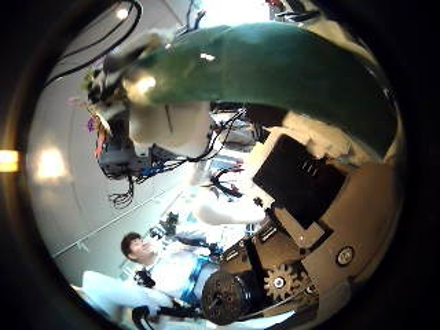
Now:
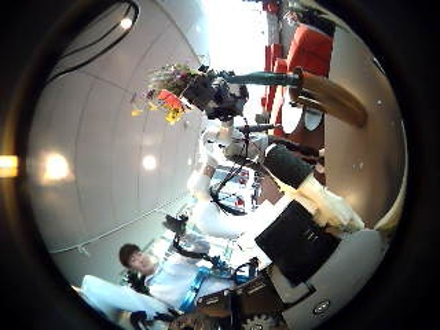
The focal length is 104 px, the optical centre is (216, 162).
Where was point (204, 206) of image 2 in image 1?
[201, 193]
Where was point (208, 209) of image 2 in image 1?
[206, 195]
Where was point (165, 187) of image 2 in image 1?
[161, 176]
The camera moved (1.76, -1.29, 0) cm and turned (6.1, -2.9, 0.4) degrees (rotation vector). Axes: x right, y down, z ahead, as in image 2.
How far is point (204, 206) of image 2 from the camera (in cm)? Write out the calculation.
Same point in image 1: (201, 193)
Lens distortion: small
With the camera's turn undone = (201, 193) rotated by (-6.1, 2.9, -0.4) degrees = (206, 205)
Parallax in x = 206 − 204 = 2 px, too small to triangulate
Depth by eye ≈ 34.1 cm
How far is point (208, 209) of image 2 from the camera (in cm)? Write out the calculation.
Same point in image 1: (206, 195)
Lens distortion: small
With the camera's turn undone = (206, 195) rotated by (-6.1, 2.9, -0.4) degrees = (211, 208)
Parallax in x = 211 − 208 = 3 px, too small to triangulate
Depth by eye ≈ 33.1 cm
